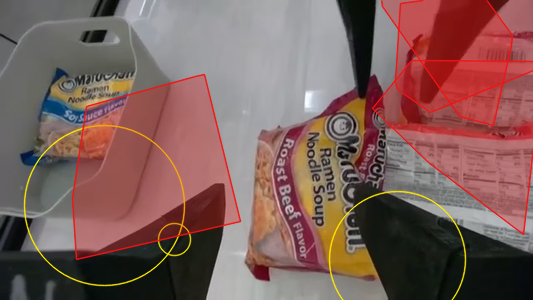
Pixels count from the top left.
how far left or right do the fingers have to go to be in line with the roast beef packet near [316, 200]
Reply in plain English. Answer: Measured left/right from the fingertips, the roast beef packet near [316, 200] sits 22 mm right.
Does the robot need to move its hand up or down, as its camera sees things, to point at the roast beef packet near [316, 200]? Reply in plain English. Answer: As shown by the wrist cam, the gripper reaches the roast beef packet near [316, 200] in aim by moving down.
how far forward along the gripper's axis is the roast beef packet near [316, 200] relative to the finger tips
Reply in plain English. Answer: The forward offset of the roast beef packet near [316, 200] from the gripper's fingertips along the approach axis is 65 mm.
